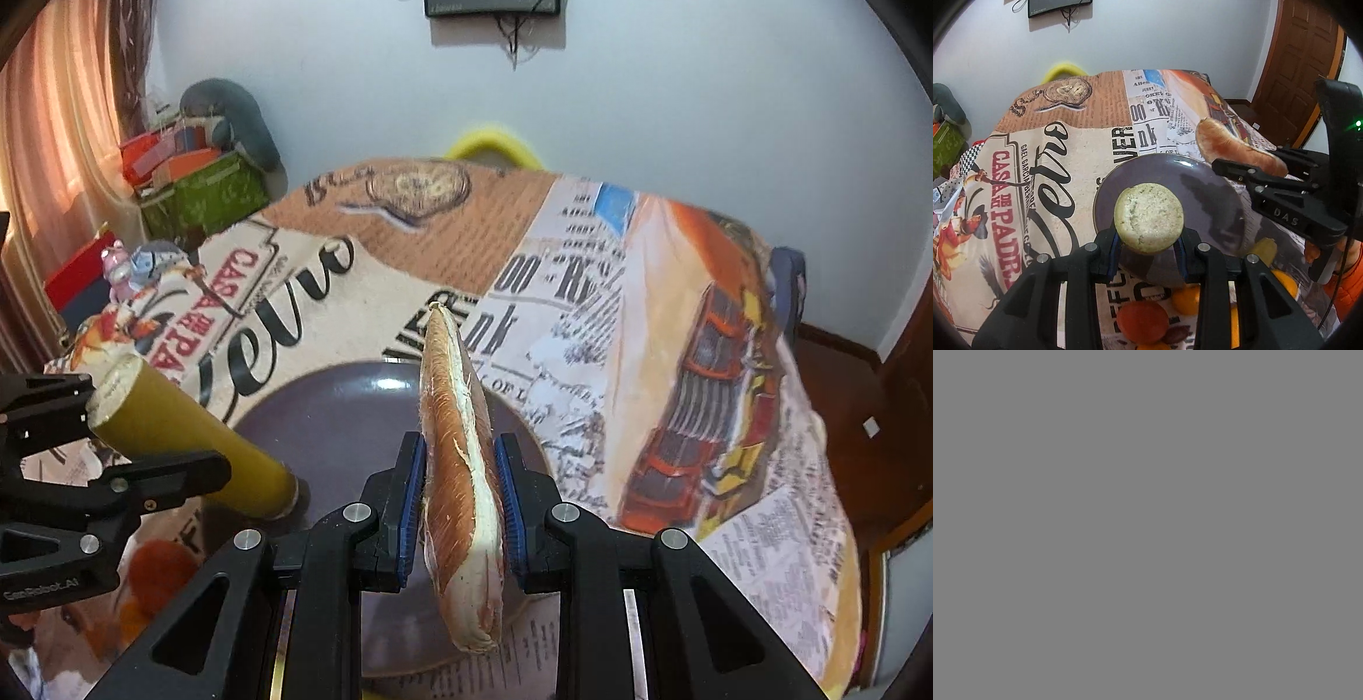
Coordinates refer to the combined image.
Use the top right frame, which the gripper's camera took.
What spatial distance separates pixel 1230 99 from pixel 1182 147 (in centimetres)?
190.2

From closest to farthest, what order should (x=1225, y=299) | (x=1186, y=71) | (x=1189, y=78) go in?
1. (x=1225, y=299)
2. (x=1189, y=78)
3. (x=1186, y=71)

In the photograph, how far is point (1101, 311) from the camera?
123 mm

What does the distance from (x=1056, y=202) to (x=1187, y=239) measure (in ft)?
0.610

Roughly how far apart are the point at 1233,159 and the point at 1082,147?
0.239m

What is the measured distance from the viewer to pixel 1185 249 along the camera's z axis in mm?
79

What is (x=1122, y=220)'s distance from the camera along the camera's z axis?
8.6 centimetres

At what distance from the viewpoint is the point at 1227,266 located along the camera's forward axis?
0.212 feet

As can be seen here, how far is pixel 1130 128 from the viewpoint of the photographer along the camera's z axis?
1.049ft

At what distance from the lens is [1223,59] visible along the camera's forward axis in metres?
1.229

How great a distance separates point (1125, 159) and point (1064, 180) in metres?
0.104

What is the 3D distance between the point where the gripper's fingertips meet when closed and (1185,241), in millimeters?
52

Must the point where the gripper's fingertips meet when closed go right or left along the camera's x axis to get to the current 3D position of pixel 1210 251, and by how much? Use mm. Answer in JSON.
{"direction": "right", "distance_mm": 31}

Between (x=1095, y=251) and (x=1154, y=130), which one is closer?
(x=1095, y=251)

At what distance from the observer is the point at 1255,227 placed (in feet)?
0.657

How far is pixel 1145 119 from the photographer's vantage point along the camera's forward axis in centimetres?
33.2

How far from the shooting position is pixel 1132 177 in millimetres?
228

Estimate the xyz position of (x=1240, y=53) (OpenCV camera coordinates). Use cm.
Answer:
(97.5, -127.3, 120.8)

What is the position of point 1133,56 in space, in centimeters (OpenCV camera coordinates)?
(-11.2, -84.9, 97.3)

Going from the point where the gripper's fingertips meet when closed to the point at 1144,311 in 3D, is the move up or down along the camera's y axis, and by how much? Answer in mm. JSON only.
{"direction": "down", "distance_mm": 84}

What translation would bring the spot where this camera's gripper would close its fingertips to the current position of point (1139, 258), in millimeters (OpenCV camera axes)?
(-9, 51, 21)

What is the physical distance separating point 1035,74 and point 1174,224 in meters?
1.237

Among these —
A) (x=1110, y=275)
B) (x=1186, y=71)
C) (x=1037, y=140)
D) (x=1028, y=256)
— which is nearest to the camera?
(x=1110, y=275)

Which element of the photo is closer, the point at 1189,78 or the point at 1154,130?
the point at 1154,130

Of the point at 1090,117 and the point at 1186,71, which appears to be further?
the point at 1186,71

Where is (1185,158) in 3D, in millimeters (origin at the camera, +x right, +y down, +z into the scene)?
(59, -24, 258)

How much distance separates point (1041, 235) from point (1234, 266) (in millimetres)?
200
